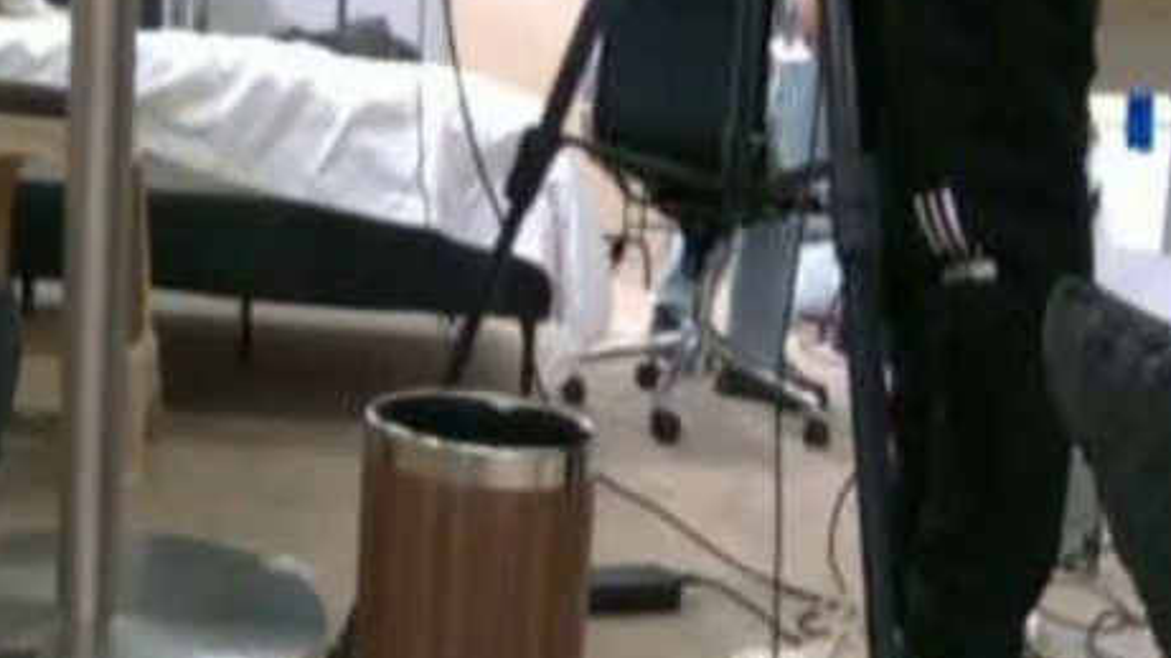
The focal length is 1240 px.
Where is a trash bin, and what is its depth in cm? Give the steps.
Location: (476, 478)
Edges: (356, 601), (582, 613)
Apparent size = √((582 − 356)² + (613 − 601)²) = 226 px
Actual size ≈ 20.2 cm
Depth = focal length × actual size ÷ apparent size = 1240 × 20.2 ÷ 226 = 110.8 cm
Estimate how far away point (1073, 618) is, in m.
1.76
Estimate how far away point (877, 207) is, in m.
1.09
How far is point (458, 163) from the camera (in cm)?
243.3
